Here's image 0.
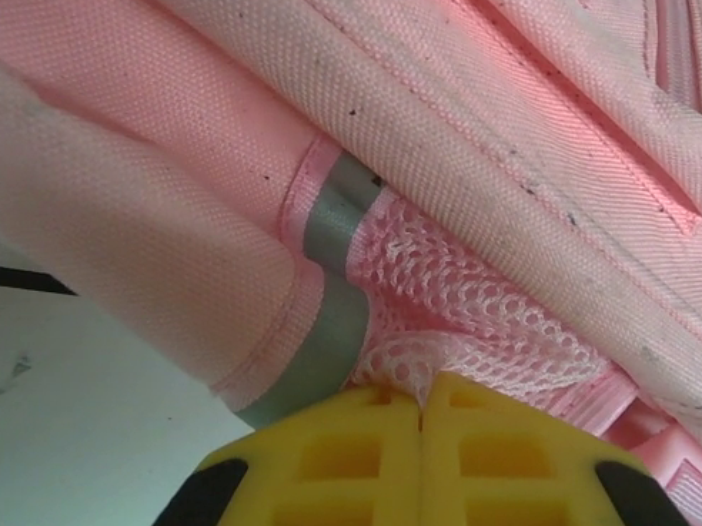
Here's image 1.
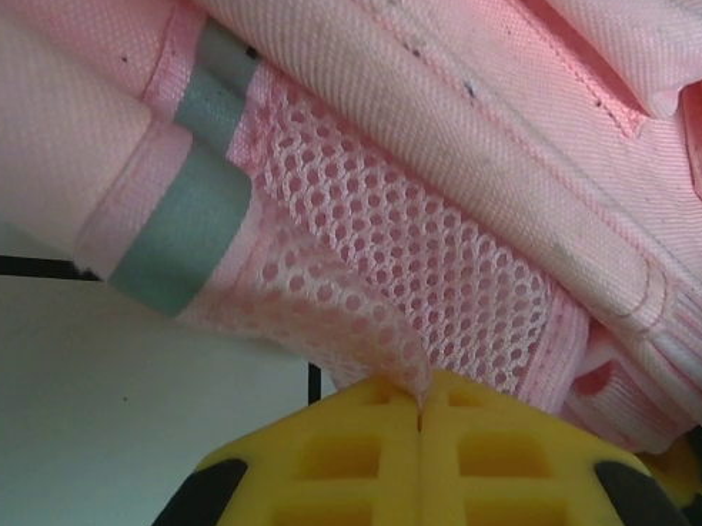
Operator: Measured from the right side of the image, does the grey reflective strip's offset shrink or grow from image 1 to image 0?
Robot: Shrink.
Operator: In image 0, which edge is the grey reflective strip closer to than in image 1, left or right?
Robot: Right.
